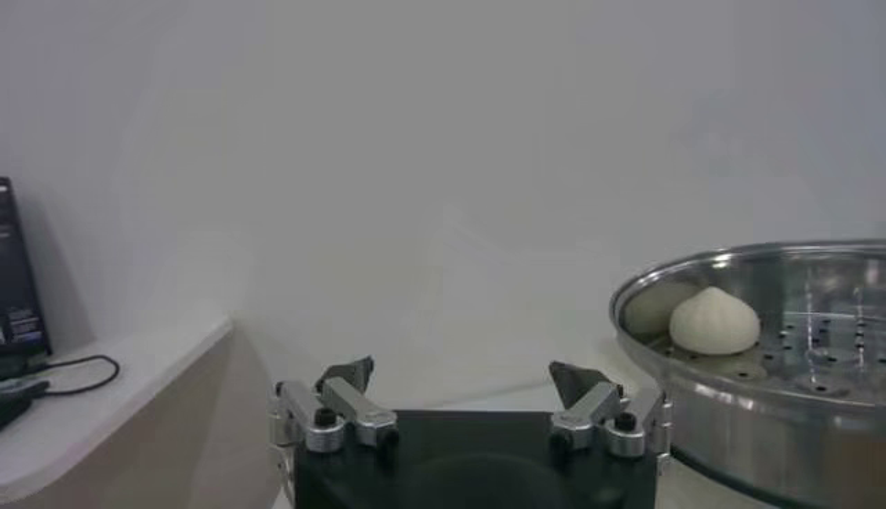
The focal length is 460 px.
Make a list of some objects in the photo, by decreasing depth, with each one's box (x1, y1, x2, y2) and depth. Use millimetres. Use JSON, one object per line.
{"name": "black monitor", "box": [0, 177, 51, 360], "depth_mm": 629}
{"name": "white steamed bun", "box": [670, 286, 760, 355], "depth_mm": 420}
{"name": "metal steamer pot", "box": [611, 241, 886, 508], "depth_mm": 238}

